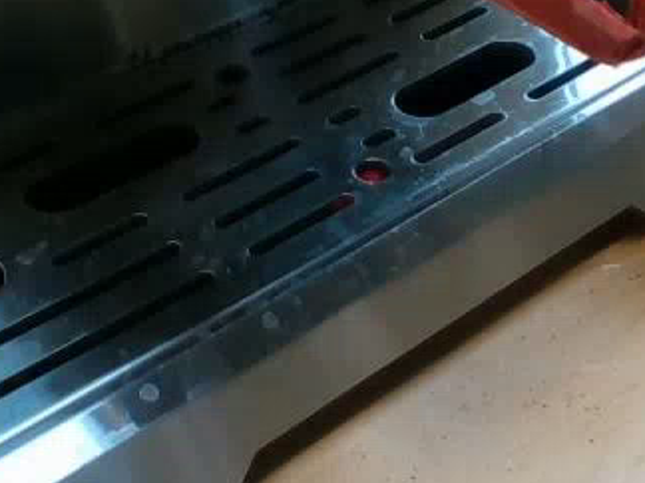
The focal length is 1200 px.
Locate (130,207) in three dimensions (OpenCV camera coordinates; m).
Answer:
(-0.054, -0.010, 0.342)

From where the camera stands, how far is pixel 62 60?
37.7 centimetres

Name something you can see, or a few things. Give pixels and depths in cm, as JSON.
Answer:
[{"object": "table", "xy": [582, 448], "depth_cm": 34.3}, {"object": "tray", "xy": [283, 187], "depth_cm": 34.7}]

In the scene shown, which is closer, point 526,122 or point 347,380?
point 347,380

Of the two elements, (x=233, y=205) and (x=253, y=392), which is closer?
(x=253, y=392)

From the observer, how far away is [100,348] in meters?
0.301

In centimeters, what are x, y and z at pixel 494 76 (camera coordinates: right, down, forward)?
(5.7, -5.5, 39.9)

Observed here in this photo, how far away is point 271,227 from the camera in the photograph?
333 millimetres

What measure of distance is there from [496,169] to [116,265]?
0.113 meters

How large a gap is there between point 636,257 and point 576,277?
0.077 ft

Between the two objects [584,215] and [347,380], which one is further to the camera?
[584,215]

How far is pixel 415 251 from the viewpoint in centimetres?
33.4

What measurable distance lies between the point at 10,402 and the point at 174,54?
6.04 inches

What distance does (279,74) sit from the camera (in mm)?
393

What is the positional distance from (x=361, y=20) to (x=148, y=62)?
2.97 inches

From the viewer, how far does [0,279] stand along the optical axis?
32.5cm

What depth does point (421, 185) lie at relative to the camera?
1.135 ft

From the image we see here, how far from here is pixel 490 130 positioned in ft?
1.197
